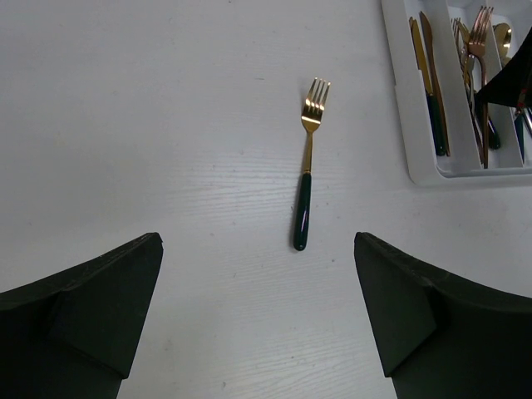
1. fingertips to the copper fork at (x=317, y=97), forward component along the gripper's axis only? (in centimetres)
25.3 cm.
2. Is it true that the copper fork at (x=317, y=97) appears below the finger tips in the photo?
No.
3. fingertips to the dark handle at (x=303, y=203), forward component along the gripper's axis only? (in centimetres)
13.6 cm.
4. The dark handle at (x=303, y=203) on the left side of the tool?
No.
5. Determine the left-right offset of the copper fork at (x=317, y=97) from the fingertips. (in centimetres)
6.4 cm right.
